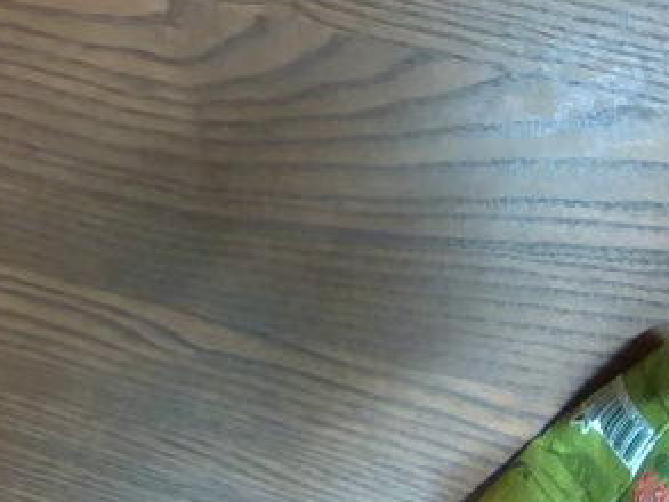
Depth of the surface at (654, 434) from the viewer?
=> That's 0.256 meters.
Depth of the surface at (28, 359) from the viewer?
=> That's 0.313 meters.
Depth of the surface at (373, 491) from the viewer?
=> That's 0.309 meters.
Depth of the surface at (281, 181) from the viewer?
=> That's 0.292 meters.
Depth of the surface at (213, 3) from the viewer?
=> That's 0.283 meters.
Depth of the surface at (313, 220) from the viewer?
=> That's 0.293 meters.
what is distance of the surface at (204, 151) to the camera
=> The camera is 0.293 meters from the surface at (204, 151).
